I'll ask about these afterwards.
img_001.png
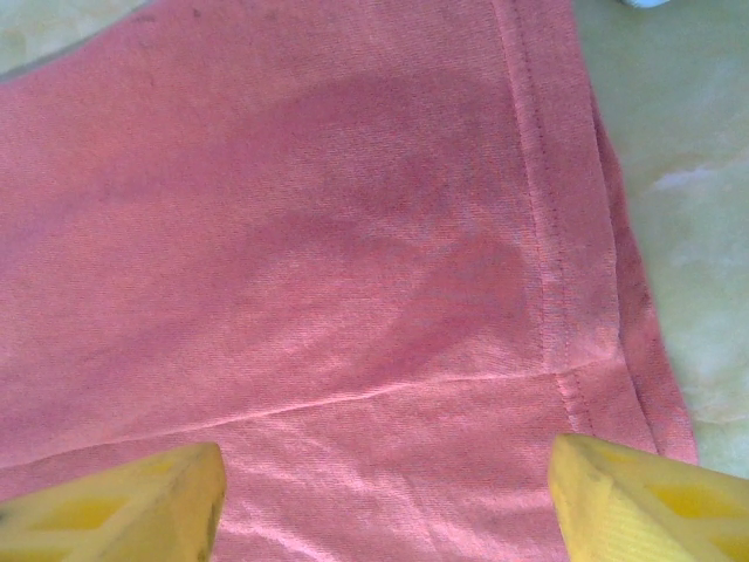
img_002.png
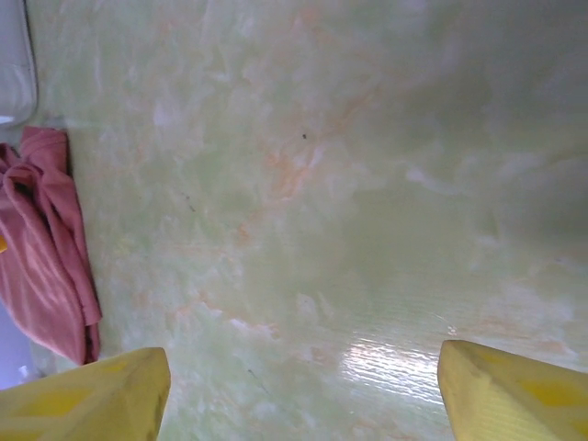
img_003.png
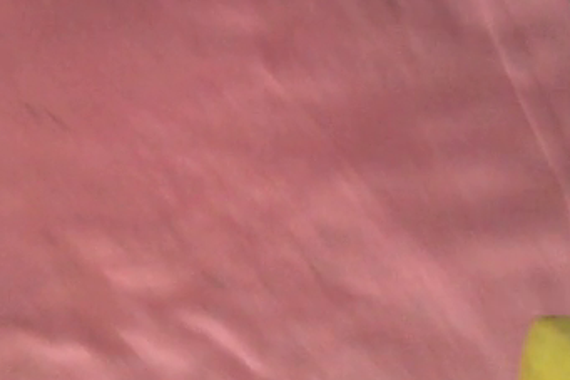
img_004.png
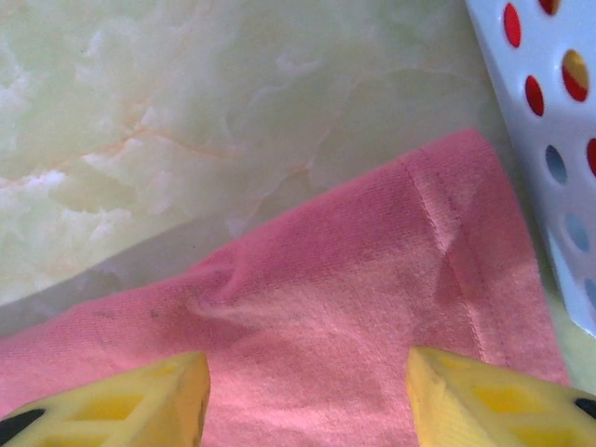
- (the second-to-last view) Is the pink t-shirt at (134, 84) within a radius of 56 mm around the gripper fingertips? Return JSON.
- {"estimate": false}
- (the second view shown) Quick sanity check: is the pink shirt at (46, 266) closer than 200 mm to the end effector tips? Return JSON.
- {"estimate": false}
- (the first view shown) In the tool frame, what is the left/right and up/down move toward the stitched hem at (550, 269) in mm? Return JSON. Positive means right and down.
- {"right_mm": 50, "down_mm": -18}
